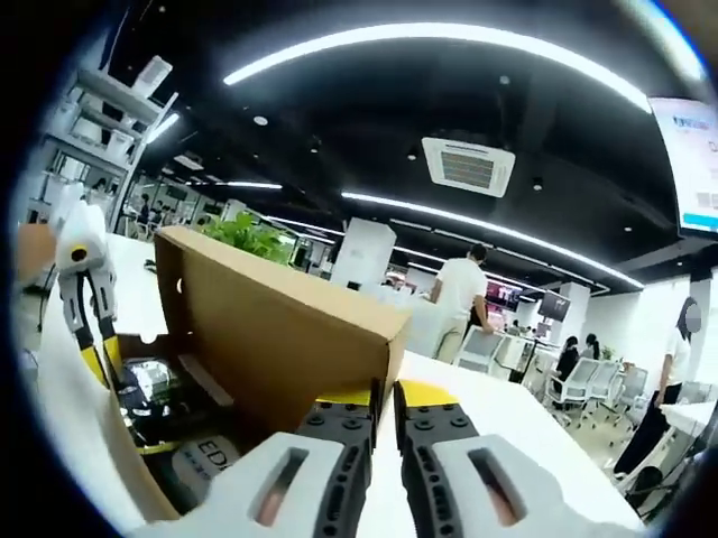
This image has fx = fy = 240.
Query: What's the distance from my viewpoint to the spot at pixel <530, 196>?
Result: 248.2 cm
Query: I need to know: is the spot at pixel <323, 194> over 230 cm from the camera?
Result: yes
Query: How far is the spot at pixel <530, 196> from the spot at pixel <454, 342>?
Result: 209.7 cm
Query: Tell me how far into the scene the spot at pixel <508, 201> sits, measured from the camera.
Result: 279.7 cm
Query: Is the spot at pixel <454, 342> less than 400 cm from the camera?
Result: yes
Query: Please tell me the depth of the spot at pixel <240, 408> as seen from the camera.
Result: 20.3 cm
